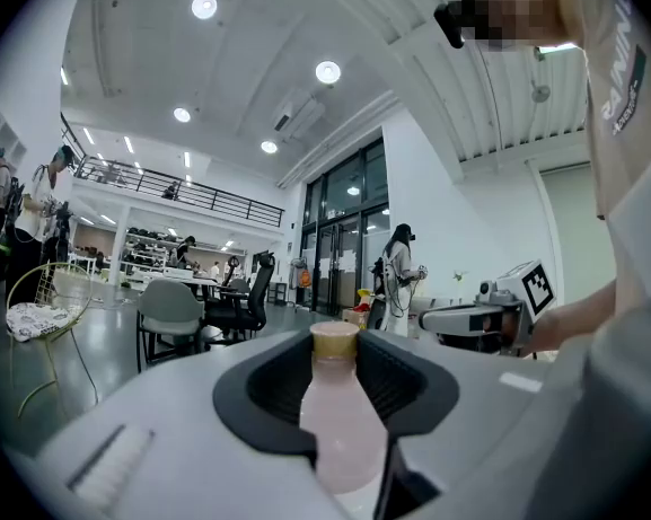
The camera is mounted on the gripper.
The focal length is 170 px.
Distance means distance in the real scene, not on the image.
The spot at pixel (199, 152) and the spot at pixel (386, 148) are 629.6 centimeters apart.
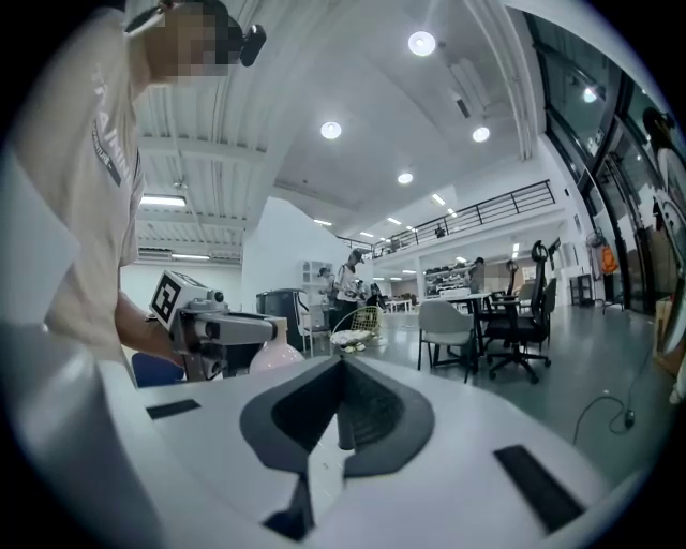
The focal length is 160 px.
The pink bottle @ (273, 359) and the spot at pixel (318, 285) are 409.6 centimeters apart.
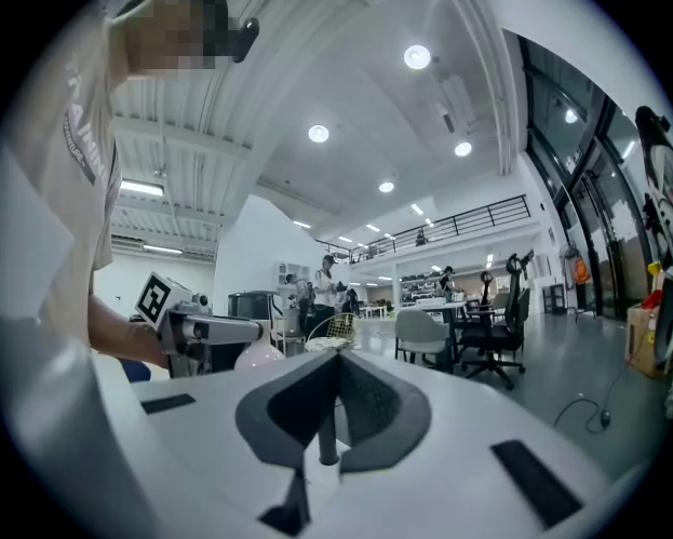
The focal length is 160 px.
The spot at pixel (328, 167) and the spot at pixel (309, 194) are 172.8 centimeters apart.
